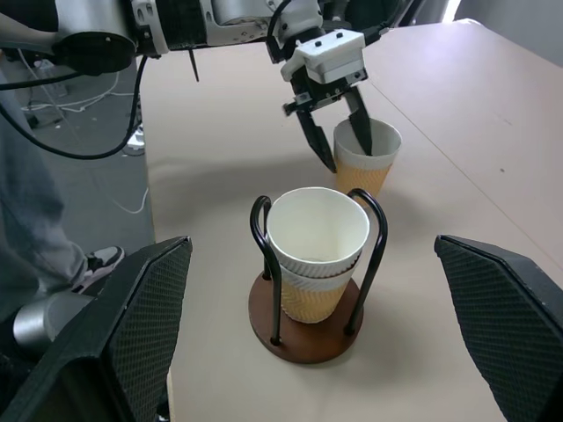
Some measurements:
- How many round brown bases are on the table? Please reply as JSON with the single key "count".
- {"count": 1}
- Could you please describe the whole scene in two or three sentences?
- Paper cups with tan sleeves are on a pale tabletop, some of them stacked in a holder with a round brown base and black wire sides. Behind the holder, a second robot arm reaches its dark fingers around another cup. Part of a person's leg and shoe can be seen beside the table on the left.
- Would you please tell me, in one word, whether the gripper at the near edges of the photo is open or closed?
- Open
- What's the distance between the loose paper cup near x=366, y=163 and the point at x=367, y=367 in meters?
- Close to 0.187 metres.
